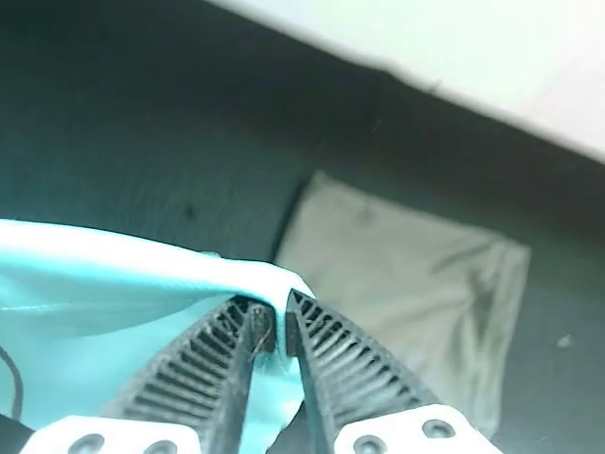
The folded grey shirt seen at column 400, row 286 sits 35 cm from the camera.
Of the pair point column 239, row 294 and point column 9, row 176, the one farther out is point column 9, row 176.
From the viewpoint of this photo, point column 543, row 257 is 39 cm away.
